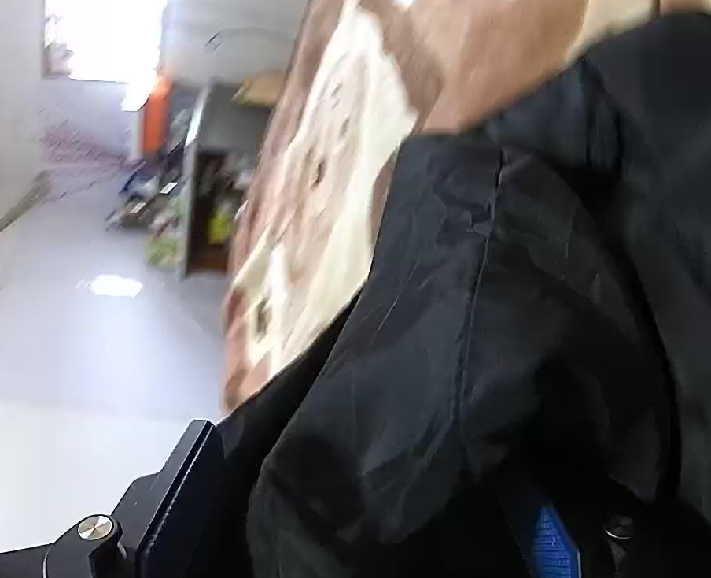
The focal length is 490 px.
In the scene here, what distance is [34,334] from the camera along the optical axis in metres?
1.611

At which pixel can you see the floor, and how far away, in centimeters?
(82, 345), 166.4 centimeters

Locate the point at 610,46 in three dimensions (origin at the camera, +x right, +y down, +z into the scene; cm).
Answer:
(8.0, -7.7, 12.3)

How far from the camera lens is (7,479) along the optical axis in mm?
1253

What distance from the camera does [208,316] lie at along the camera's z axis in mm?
1924

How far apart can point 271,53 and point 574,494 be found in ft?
6.258

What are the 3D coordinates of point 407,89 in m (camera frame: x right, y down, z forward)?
(0.044, -0.170, 0.387)

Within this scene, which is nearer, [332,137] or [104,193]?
[332,137]

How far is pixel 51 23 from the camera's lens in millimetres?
1388

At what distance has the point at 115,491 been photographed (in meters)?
1.390

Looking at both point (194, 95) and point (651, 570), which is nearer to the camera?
point (651, 570)

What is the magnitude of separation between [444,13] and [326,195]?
0.330 metres

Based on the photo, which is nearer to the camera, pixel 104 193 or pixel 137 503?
pixel 137 503

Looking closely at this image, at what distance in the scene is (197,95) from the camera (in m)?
1.736

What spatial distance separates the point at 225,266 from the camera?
2065mm

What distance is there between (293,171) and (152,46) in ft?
4.142

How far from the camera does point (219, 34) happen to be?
1603mm

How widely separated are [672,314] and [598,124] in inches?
2.46
